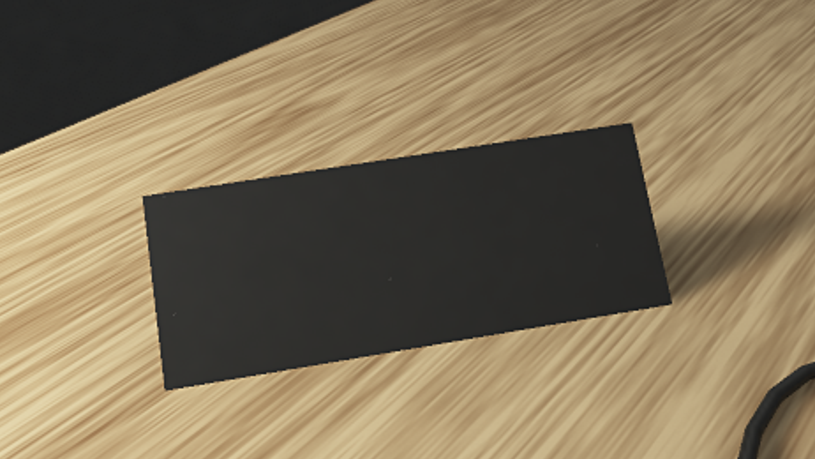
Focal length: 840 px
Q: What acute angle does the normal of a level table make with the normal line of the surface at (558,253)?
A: 50°.
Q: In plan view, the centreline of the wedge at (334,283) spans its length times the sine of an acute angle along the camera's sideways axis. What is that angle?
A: 85°.
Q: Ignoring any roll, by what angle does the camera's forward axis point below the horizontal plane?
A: 31°.
